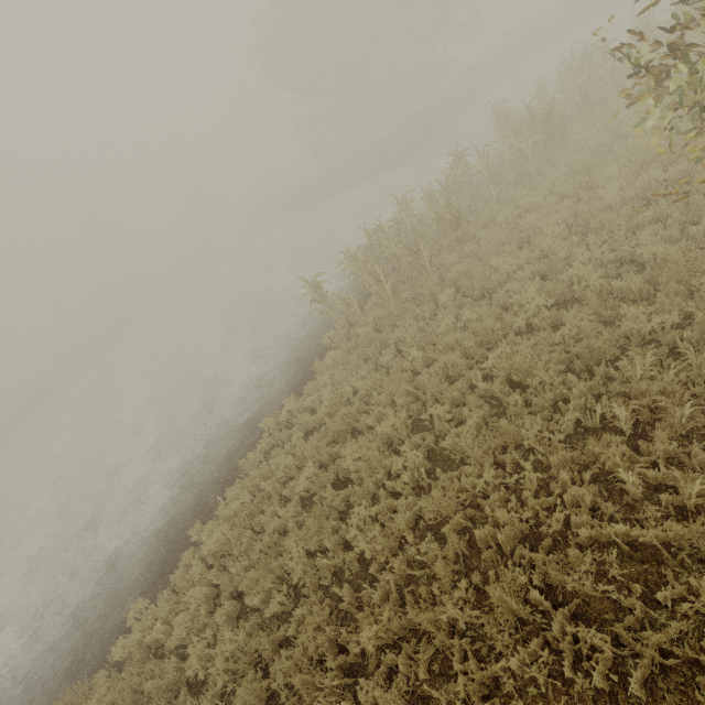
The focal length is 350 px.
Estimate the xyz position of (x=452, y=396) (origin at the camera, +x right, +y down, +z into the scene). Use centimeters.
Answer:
(193, 84, 681)

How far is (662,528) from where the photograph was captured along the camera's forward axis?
3650 millimetres

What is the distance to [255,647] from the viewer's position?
518 centimetres

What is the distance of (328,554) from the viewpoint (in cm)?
564

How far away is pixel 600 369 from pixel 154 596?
9.94m

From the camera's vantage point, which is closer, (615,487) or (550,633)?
(550,633)

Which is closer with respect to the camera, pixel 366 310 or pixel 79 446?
pixel 366 310

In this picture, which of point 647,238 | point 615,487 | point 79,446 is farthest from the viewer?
point 79,446

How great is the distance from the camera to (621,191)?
26.3 feet

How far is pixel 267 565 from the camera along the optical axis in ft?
21.2

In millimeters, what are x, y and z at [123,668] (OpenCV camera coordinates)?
(-4273, 5900, 6590)

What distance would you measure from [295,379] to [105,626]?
726 centimetres

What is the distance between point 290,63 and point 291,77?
118 cm

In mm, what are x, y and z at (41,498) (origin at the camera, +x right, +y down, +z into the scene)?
(-14691, 6890, 16641)

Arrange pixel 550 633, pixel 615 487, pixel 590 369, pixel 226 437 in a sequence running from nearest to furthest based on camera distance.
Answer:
pixel 550 633 → pixel 615 487 → pixel 590 369 → pixel 226 437

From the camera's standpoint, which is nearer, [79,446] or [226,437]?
[226,437]

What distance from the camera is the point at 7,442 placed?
30156 mm

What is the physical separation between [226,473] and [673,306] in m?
10.2

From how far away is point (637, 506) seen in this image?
14.3 feet

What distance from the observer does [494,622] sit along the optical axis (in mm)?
4223

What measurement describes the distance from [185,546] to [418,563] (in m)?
5.97
